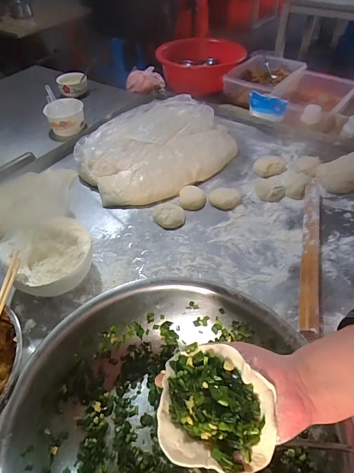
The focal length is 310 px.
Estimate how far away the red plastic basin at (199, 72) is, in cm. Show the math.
Opposite edges: (162, 69), (247, 56)
True size ~ 33.6 cm
Apparent size = sqrt((247 - 162)**2 + (69 - 56)**2) = 86 px
Depth = focal length * true size / apparent size = 310 * 33.6 / 86 = 121.1 cm
